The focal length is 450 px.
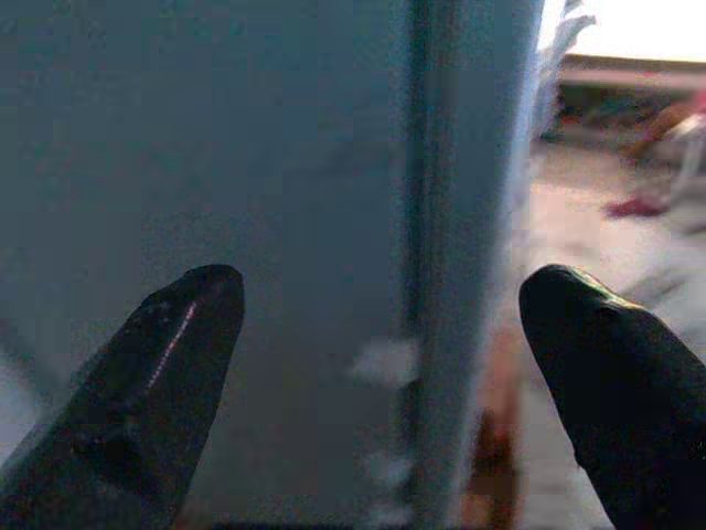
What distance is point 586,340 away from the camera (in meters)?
0.078

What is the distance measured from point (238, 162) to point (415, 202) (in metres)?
0.095

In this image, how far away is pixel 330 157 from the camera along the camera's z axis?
0.712ft

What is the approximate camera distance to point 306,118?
209mm

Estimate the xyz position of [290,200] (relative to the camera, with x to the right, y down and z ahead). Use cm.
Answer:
(-3.5, -3.6, 24.0)

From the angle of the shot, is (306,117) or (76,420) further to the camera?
(306,117)

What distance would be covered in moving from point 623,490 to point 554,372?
25mm

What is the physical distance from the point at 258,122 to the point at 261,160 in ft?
0.067

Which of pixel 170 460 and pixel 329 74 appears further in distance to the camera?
pixel 329 74

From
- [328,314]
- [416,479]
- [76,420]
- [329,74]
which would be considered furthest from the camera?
[416,479]

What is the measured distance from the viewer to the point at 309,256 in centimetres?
25.8

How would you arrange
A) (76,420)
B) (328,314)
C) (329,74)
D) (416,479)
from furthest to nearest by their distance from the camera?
(416,479) → (328,314) → (329,74) → (76,420)

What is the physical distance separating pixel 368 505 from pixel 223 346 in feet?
1.257

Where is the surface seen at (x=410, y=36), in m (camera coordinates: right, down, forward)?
(0.021, -0.090, 0.174)

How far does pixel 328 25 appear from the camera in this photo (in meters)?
0.181

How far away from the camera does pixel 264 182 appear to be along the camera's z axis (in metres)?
0.239

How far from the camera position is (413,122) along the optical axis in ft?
0.636

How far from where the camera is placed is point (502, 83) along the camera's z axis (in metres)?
0.176

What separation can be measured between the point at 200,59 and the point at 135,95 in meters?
0.050

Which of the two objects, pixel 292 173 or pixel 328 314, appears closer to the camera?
pixel 292 173

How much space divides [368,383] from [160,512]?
9.63 inches

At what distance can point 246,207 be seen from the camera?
253 millimetres

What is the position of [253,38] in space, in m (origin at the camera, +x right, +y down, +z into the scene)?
(-0.045, -0.100, 0.195)
